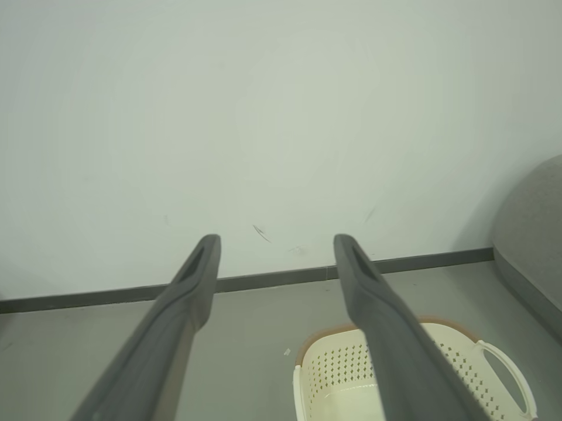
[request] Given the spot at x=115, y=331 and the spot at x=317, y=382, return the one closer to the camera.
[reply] The spot at x=317, y=382 sits closer.
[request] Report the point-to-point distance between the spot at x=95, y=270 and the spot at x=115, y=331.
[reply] ~16 cm
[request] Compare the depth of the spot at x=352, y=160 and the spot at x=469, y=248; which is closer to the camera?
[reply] The spot at x=352, y=160 sits closer.
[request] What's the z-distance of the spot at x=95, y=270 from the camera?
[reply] The spot at x=95, y=270 sits about 70 cm away.
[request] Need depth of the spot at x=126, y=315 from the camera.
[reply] 70 cm, roughly.
